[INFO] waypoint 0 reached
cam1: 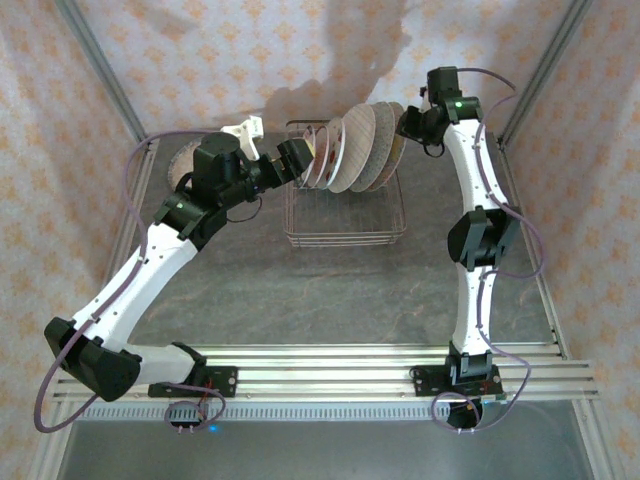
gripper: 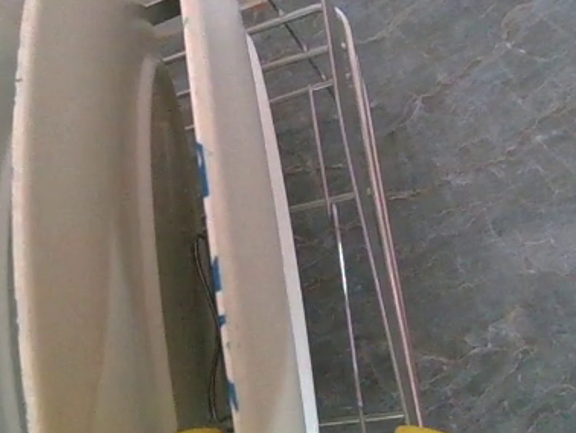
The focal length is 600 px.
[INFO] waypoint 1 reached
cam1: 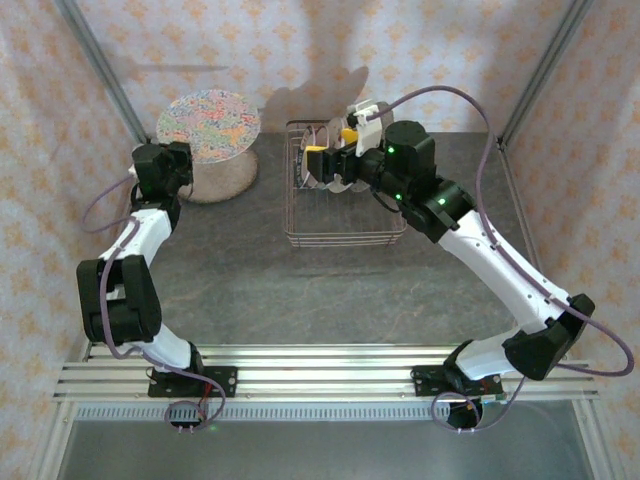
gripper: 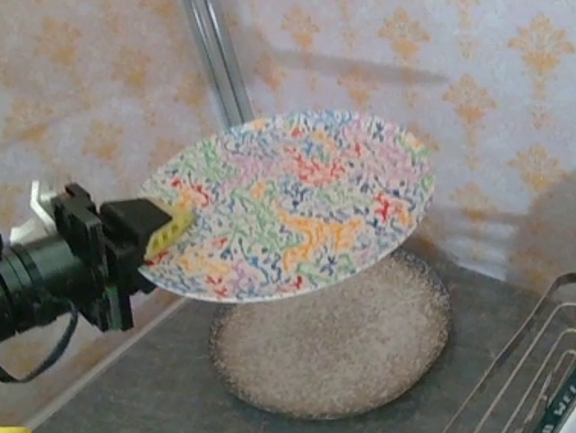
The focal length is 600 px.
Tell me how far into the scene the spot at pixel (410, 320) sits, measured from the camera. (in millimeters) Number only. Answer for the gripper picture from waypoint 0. 304
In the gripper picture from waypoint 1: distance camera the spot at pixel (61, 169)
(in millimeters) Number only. 707
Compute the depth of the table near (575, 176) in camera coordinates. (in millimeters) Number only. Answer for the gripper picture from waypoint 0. 282
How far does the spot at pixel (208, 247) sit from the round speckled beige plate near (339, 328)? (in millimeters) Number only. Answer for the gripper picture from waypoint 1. 268
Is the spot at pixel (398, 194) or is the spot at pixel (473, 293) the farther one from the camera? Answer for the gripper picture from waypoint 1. spot at pixel (473, 293)
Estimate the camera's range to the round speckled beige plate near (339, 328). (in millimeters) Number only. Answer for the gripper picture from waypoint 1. 669
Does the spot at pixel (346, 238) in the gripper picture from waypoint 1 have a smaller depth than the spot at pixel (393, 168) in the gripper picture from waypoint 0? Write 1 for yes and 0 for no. 0
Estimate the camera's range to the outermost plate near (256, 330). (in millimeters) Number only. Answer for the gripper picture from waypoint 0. 87
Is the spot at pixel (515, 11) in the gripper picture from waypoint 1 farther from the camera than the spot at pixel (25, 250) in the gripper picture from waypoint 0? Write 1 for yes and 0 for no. 1
